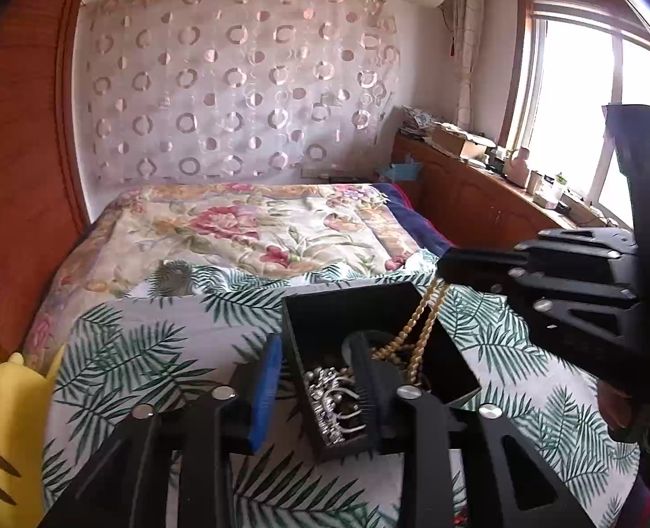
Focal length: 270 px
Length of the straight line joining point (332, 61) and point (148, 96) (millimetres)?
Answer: That's roughly 1290 mm.
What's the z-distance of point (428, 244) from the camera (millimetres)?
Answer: Roughly 1047 mm.
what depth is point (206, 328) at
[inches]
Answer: 10.0 in from the camera.
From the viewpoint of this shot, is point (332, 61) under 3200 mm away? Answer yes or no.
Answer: yes
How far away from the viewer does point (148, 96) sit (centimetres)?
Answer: 129.8 cm or so.
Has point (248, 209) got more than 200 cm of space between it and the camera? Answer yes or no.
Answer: no
